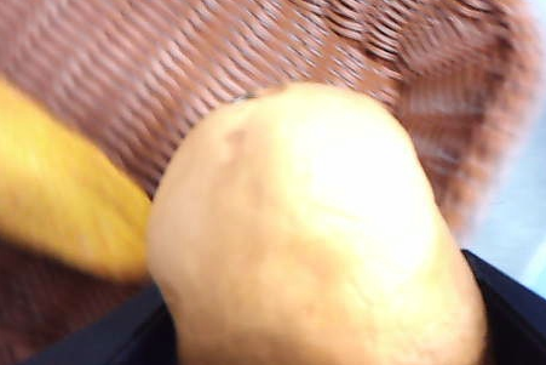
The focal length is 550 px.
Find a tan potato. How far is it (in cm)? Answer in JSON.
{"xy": [320, 280], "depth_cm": 8.4}
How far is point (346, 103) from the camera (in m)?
0.10
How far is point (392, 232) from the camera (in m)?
0.09
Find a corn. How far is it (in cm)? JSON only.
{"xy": [23, 177], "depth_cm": 22.9}
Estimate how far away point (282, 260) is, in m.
0.09
